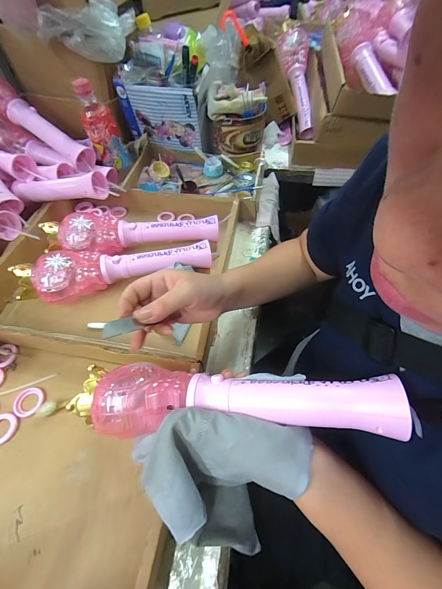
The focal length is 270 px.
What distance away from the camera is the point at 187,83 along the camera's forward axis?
0.531 metres

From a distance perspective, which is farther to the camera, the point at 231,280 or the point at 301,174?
the point at 301,174

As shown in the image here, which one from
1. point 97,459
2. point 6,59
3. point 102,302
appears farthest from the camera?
point 6,59

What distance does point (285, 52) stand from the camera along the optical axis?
2.377 feet

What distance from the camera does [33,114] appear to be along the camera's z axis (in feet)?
1.759

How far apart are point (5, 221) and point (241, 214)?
0.435m

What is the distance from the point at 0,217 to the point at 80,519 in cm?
48.0

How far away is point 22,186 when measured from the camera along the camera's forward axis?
521 millimetres

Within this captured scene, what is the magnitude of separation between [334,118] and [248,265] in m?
0.460

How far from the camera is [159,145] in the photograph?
2.159ft

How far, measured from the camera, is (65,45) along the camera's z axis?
0.497m

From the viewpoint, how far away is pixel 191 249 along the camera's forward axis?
463 millimetres

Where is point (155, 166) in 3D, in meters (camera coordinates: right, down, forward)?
(-0.155, -0.304, 0.642)

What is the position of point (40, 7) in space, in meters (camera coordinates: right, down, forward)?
(-0.299, -0.476, 0.449)

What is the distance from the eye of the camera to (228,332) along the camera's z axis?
43.3 cm

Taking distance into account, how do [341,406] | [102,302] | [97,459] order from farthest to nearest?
[102,302], [97,459], [341,406]

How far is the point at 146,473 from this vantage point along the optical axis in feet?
0.797

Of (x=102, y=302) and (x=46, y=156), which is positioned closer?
(x=102, y=302)

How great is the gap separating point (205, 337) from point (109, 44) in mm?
562

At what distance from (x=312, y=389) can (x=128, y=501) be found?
0.249 meters

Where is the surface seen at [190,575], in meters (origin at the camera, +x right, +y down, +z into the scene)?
(-0.031, 0.288, 0.276)

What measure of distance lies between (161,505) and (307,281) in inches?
13.01

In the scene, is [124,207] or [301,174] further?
[301,174]
